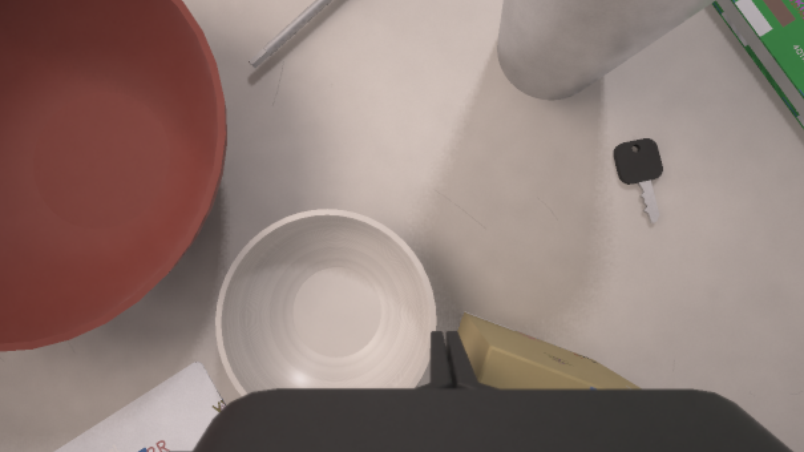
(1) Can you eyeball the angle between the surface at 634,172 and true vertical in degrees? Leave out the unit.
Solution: 90
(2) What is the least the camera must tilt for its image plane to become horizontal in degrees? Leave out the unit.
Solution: 4
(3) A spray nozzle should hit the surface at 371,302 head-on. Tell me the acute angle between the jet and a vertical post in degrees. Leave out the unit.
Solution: 0
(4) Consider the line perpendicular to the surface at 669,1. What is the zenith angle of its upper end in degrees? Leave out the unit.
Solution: 84
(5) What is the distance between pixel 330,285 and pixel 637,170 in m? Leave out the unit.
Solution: 0.158
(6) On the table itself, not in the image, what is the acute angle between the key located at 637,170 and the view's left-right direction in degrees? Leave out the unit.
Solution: 79
